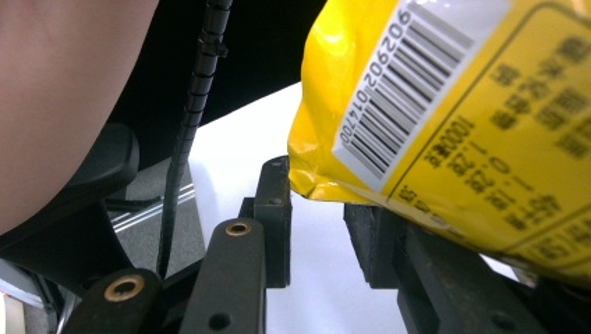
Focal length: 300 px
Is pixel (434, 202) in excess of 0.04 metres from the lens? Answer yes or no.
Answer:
yes
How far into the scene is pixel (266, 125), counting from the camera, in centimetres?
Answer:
around 35 centimetres
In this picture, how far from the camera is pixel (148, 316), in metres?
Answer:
around 0.05 metres
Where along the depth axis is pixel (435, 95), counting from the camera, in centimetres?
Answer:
around 6 centimetres
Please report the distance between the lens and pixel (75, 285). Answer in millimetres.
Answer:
around 312 millimetres
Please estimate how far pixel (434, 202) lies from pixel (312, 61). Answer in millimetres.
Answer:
around 49 millimetres
